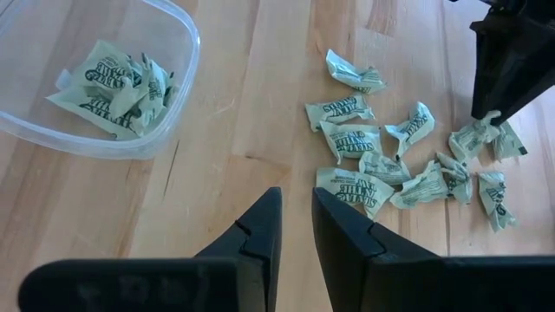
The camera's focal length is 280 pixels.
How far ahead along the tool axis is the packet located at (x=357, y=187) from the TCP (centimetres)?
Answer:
Close to 8 centimetres.
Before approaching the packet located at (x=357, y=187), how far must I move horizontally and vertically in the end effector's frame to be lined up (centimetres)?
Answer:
The gripper should go 4 centimetres right and 3 centimetres down.
